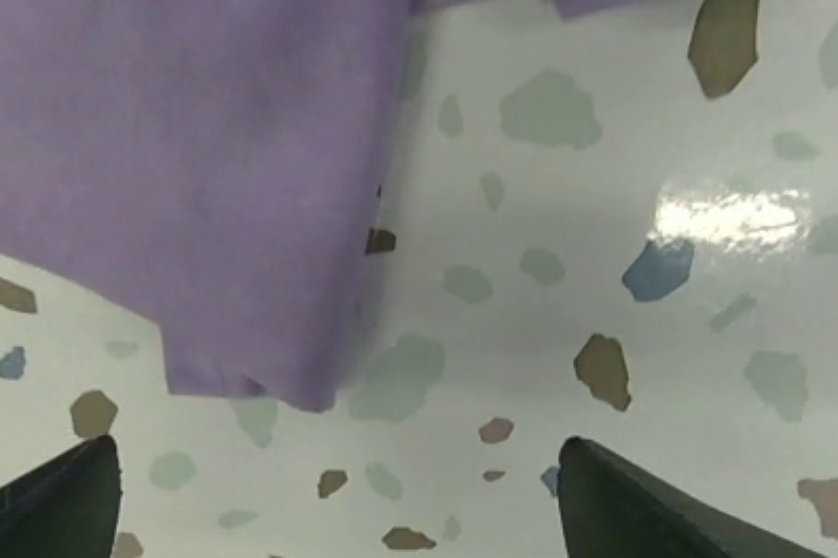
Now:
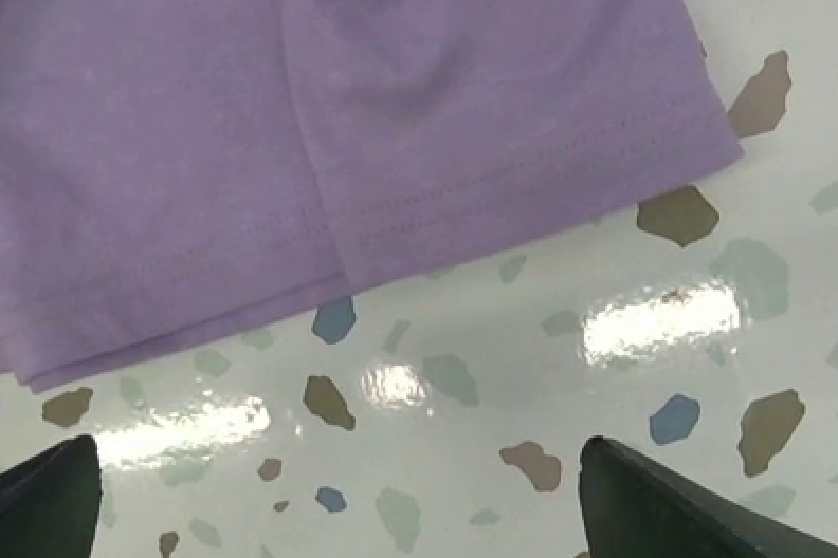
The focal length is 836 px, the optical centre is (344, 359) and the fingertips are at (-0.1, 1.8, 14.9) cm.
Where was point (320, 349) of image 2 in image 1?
[624, 303]
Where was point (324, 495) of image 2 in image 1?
[554, 477]
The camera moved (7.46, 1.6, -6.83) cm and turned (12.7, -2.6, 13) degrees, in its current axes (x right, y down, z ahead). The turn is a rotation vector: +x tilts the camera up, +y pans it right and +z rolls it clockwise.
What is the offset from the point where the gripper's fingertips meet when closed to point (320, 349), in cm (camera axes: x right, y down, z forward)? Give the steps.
Same point in image 1: (624, 303)
Lens distortion: small
Corrected for the turn = (624, 303) rotated by (-12.7, 2.6, -13) degrees = (668, 421)
Disparity in x = 668 - 320 = 348 px
Pixels from centre = 668 - 344 = 324 px
Depth = (focal length * move right - pixels from centre * move ahead) / disparity = (836 * 7.46 - 324 * (-6.83)) / 348 = (6236.56 - (-2212.92)) / 348 = 8449.48 / 348 = 24.3 cm
Right of the camera = (x - centre x) * depth / focal length = (320 - 344) * 24.3 / 836 = -0.7 cm
Down from the camera = (y - centre y) * depth / focal length = (349 - 359) * 24.3 / 836 = -0.3 cm
Offset = (right, down, depth) - fingertips = (-0.7, -0.3, 24.3) - (-0.1, 1.8, 14.9) = (-0.6, -2.1, 9.4) cm
If I closed now, would that point be between the fingertips? no
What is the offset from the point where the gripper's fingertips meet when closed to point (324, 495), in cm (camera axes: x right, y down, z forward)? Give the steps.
Same point in image 1: (554, 477)
Lens distortion: small
Corrected for the turn = (554, 477) rotated by (-12.7, 2.6, -13) degrees = (651, 617)
Disparity in x = 651 - 324 = 327 px
Pixels from centre = 651 - 344 = 307 px
Depth = (focal length * move right - pixels from centre * move ahead) / disparity = (836 * 7.46 - 307 * (-6.83)) / 327 = (6236.56 - (-2096.81)) / 327 = 8333.37 / 327 = 25.5 cm
Right of the camera = (x - centre x) * depth / focal length = (324 - 344) * 25.5 / 836 = -0.6 cm
Down from the camera = (y - centre y) * depth / focal length = (495 - 359) * 25.5 / 836 = 4.1 cm
Offset = (right, down, depth) - fingertips = (-0.6, 4.1, 25.5) - (-0.1, 1.8, 14.9) = (-0.5, 2.3, 10.6) cm
If I closed now, would that point be between the fingertips? no
